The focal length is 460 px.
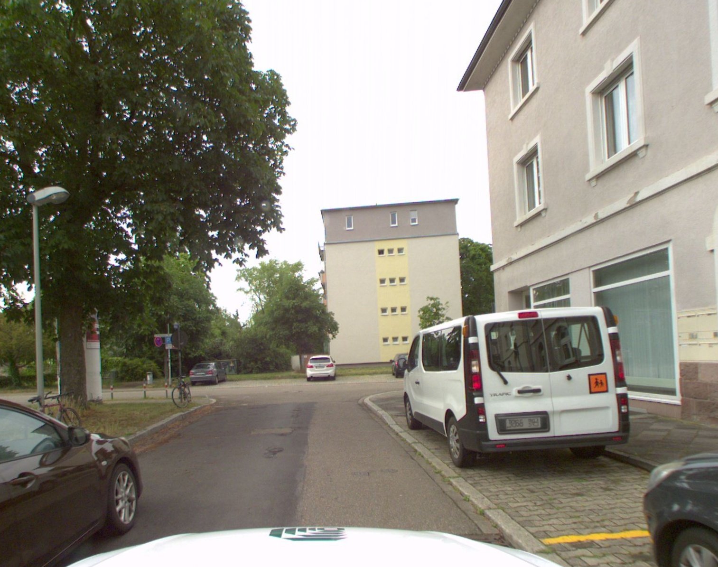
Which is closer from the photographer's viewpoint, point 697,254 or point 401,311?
point 697,254

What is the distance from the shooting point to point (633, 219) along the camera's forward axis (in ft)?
30.6

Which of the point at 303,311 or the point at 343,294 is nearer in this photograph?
the point at 303,311

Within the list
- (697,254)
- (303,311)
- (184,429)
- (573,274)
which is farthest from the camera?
(303,311)

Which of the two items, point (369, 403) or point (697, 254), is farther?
point (369, 403)

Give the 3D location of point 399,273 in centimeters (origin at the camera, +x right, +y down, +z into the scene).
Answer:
(351, -81, 4480)

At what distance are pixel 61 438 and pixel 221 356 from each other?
135 feet

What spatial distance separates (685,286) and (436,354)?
14.3 ft

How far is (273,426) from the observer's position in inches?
390

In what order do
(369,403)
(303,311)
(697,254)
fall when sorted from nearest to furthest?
(697,254) < (369,403) < (303,311)

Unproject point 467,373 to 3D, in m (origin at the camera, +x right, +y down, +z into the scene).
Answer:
(1.26, 1.08, 5.61)

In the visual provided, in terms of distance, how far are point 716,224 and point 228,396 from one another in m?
16.4

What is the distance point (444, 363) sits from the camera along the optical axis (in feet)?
21.5

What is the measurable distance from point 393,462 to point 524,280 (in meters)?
8.52

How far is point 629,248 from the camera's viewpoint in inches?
370

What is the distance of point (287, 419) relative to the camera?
35.4 feet

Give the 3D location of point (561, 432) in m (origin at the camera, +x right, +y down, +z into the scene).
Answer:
(2.32, 1.73, 5.50)

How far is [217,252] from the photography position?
1116 centimetres

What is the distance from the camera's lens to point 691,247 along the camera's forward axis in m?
8.05

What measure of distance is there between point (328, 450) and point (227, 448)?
1.85m

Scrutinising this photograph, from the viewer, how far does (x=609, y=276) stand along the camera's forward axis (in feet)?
35.0

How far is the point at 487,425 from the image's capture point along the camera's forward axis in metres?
5.46

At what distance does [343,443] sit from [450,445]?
2.28 meters
